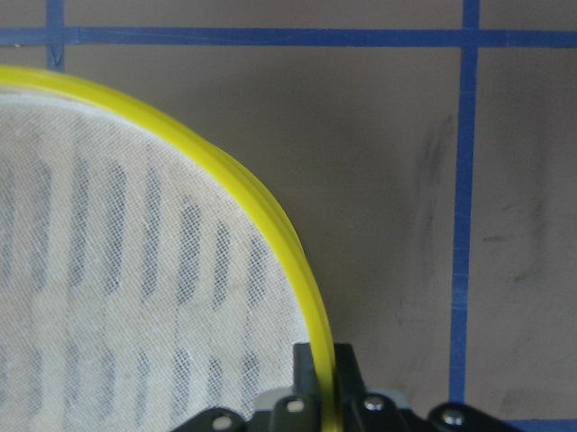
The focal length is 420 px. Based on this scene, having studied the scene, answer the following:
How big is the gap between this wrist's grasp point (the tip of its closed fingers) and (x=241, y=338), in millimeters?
35

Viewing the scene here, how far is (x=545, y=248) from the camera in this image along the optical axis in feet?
0.824

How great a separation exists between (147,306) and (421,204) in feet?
0.532

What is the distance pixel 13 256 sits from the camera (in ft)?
0.571

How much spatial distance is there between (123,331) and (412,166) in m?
0.177

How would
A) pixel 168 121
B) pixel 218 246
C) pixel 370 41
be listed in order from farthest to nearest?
pixel 370 41 > pixel 218 246 > pixel 168 121

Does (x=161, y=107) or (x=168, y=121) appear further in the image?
(x=161, y=107)

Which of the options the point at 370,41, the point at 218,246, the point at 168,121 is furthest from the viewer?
the point at 370,41

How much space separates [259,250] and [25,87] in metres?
0.097

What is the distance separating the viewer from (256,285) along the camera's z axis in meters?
0.165

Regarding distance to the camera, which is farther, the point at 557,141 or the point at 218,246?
the point at 557,141

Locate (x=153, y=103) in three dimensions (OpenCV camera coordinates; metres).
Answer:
(-0.082, -0.065, 0.244)

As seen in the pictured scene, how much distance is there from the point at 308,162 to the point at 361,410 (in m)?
0.160

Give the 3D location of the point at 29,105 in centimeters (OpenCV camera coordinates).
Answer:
(-9.8, -4.0, 15.4)

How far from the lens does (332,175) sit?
247 millimetres

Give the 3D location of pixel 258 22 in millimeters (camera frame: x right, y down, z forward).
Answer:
(-21, -110, 240)

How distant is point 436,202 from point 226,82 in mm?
143

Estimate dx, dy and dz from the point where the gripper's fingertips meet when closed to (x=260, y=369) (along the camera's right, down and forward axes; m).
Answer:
(-0.024, 0.003, 0.008)

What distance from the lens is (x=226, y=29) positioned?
24.1 centimetres

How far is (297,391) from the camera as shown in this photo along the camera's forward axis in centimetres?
12.3

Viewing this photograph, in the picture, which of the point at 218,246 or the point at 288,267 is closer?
the point at 288,267

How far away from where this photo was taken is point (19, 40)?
0.240 m

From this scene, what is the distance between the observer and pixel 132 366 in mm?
180

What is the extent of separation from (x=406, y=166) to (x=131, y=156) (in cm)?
15.5

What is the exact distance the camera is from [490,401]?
258 mm

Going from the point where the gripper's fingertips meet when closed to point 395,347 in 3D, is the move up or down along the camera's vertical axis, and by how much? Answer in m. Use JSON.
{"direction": "down", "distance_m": 0.022}

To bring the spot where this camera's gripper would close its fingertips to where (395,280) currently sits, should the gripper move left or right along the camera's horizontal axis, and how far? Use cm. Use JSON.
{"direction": "right", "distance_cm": 5.0}
